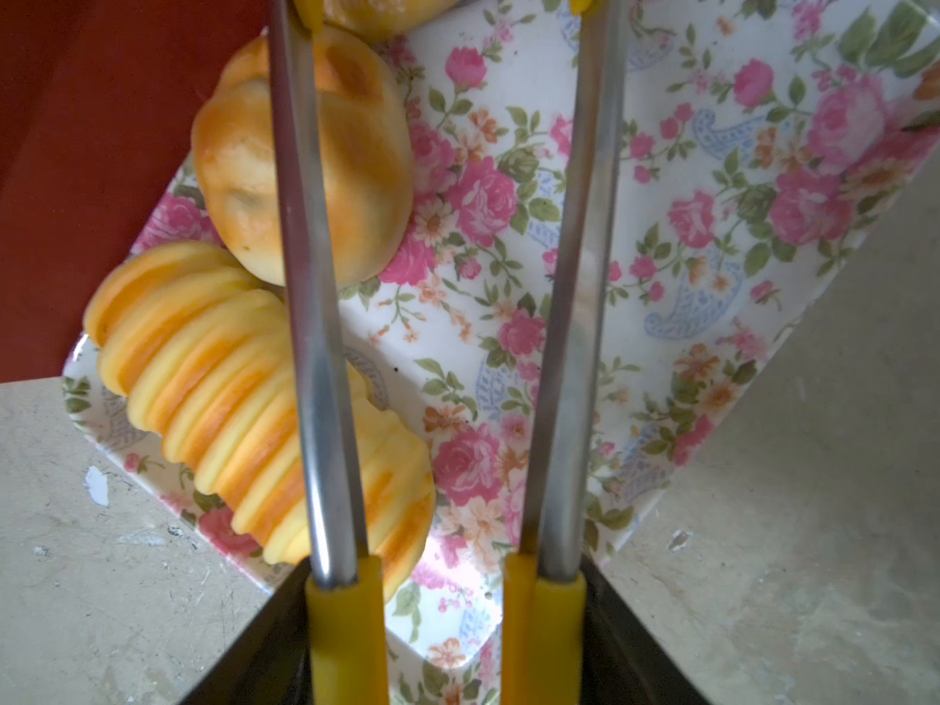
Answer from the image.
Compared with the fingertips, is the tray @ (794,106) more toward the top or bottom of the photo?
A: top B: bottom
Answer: A
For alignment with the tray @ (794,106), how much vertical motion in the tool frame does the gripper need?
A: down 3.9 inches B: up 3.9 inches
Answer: B
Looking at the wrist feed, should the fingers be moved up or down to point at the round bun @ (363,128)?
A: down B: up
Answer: B
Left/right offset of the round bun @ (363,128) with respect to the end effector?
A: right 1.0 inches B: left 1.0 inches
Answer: B
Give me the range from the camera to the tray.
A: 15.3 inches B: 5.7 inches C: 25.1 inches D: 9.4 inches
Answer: B
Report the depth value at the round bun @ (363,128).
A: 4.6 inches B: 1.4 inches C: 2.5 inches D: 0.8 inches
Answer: A
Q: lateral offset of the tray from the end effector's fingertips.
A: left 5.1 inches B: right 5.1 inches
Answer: B
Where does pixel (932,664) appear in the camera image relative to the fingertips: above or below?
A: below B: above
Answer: A
